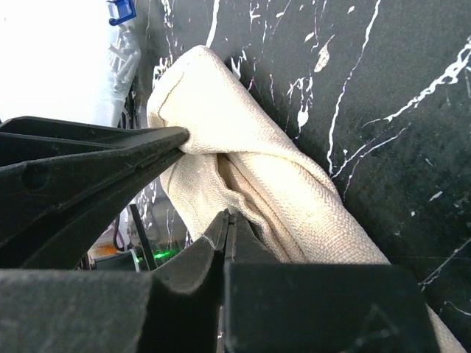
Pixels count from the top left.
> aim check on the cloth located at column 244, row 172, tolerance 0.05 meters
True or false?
True.
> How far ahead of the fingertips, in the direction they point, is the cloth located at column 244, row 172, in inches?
0.4
